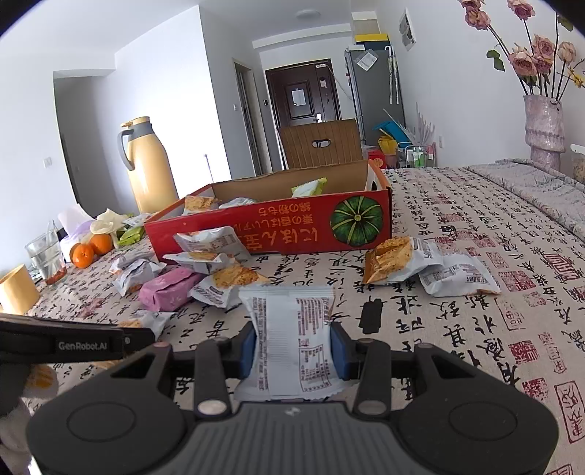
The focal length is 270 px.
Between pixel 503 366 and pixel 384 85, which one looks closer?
pixel 503 366

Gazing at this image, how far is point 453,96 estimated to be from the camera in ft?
3.97

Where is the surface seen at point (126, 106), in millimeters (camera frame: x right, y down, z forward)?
(-2112, -1998, 2529)

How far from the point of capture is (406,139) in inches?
91.65

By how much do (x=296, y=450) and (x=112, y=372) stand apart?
0.06 m

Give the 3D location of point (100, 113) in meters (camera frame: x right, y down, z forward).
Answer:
(-2.645, -2.069, 2.590)

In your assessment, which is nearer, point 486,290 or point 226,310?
point 486,290

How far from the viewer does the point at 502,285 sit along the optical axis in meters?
0.20

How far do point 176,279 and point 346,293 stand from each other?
0.17 meters

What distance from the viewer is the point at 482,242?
0.27 meters

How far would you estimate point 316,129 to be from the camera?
1.22 m

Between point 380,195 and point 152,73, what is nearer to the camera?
point 380,195

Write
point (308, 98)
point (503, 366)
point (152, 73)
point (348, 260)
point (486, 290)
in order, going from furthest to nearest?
point (308, 98), point (152, 73), point (348, 260), point (486, 290), point (503, 366)

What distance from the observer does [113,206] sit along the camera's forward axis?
327.2 cm

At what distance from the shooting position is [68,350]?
100mm

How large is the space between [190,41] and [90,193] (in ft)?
8.74

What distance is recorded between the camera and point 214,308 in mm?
257

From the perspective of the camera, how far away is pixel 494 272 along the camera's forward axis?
0.710ft

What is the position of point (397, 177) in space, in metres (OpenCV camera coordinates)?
(0.258, -0.213, 0.613)

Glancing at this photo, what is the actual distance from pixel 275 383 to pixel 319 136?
131.4 centimetres

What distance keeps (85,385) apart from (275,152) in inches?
188.89

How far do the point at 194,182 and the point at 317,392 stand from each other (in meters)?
3.21

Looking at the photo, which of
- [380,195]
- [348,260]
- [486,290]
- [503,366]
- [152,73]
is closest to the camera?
[503,366]
